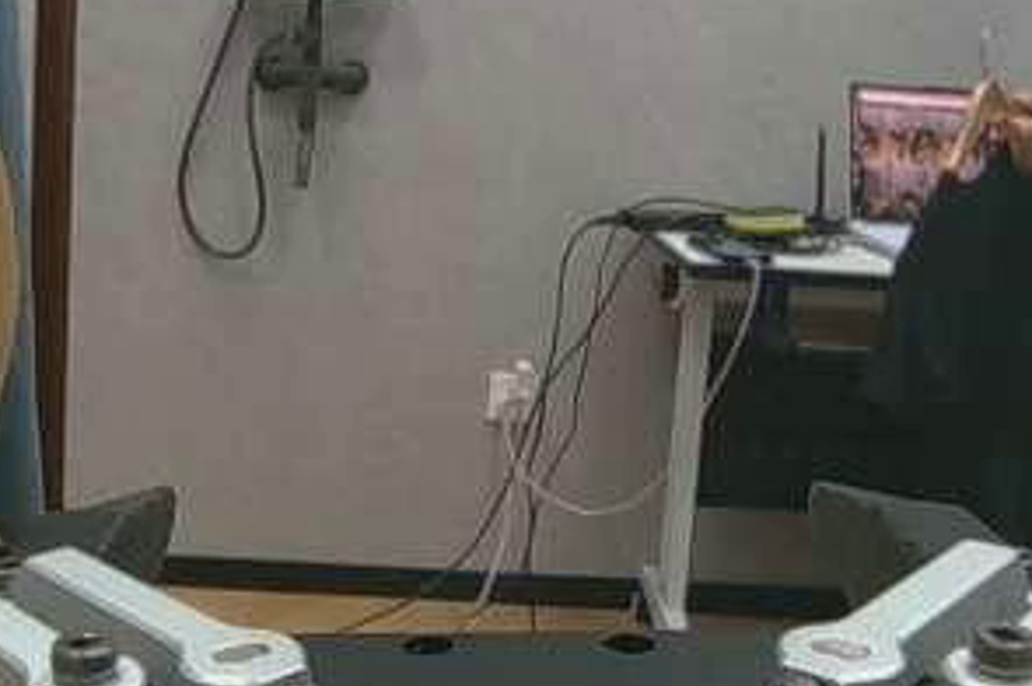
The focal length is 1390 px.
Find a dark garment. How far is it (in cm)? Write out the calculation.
Pixel: (960, 351)
Edges: (941, 411), (1008, 161)
Span in pixels = √((1008 − 941)² + (411 − 161)²) = 259 px
Real span ≈ 30.8 cm
Distance = focal length × real span / span in pixels = 1390 × 30.8 / 259 = 165.3 cm
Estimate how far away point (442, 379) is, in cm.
245.9
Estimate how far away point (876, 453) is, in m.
2.27
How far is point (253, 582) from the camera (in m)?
2.48
